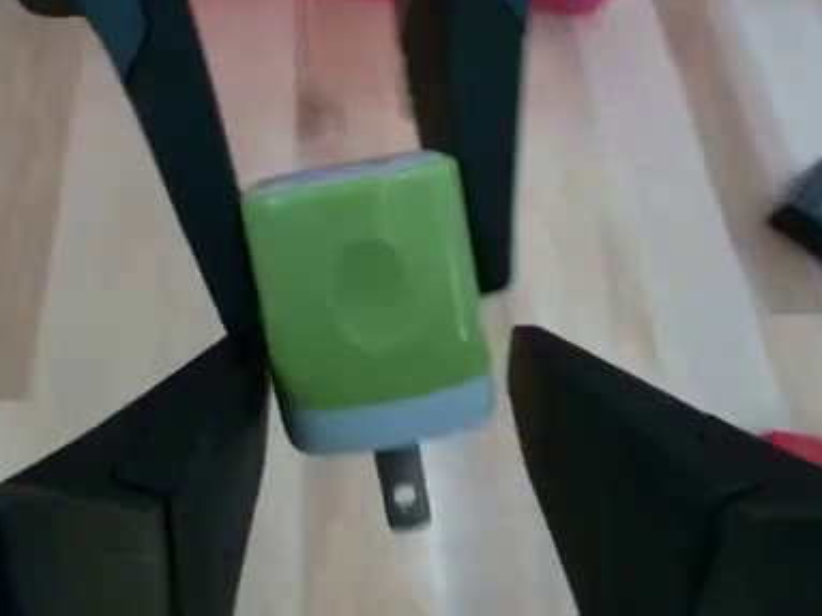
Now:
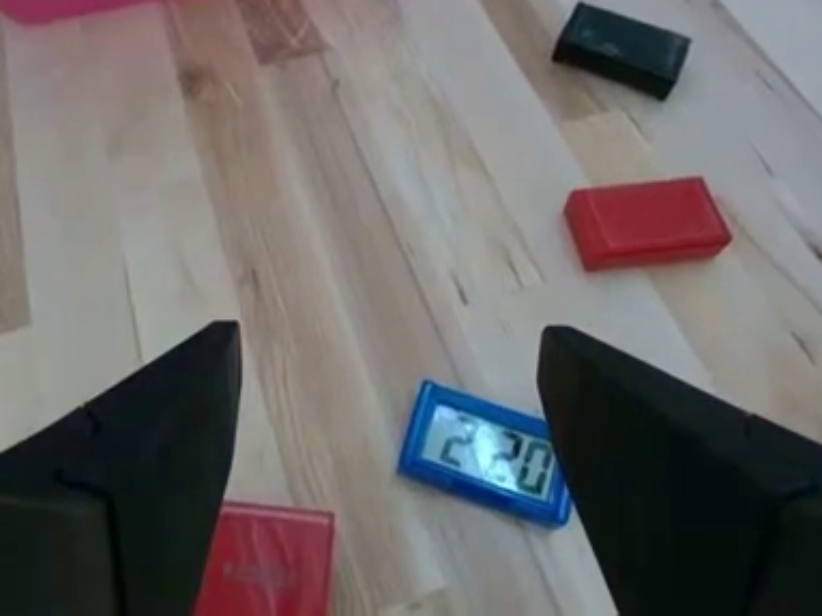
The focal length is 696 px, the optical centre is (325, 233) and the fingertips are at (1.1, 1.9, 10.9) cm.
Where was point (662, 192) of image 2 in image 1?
out of view
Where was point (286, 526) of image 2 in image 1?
out of view
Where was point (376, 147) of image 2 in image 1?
[523, 282]
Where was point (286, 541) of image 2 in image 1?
out of view
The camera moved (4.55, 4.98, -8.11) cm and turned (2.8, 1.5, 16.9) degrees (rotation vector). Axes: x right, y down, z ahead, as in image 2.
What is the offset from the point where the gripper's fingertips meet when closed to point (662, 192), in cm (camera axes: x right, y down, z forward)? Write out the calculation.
In image 1: out of view, so can't triangulate
Depth by eye ≈ 30.7 cm
Right of the camera = (x - centre x) * depth / focal length = (662 - 325) * 30.7 / 696 = 14.9 cm
Down from the camera = (y - centre y) * depth / focal length = (192 - 233) * 30.7 / 696 = -1.8 cm
From the fingertips = (right, down, depth) - fingertips = (14.9, -1.8, 30.7) - (1.1, 1.9, 10.9) = (13.8, -3.7, 19.8) cm
Would the fingertips close on that exact spot? no
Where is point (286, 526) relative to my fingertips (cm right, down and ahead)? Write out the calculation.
In image 1: out of view, so can't triangulate
Depth by eye ≈ 22.6 cm
Right of the camera = (x - centre x) * depth / focal length = (286 - 325) * 22.6 / 696 = -1.3 cm
Down from the camera = (y - centre y) * depth / focal length = (526 - 233) * 22.6 / 696 = 9.5 cm
From the fingertips = (right, down, depth) - fingertips = (-1.3, 9.5, 22.6) - (1.1, 1.9, 10.9) = (-2.4, 7.6, 11.7) cm
Would the fingertips close on that exact spot? no
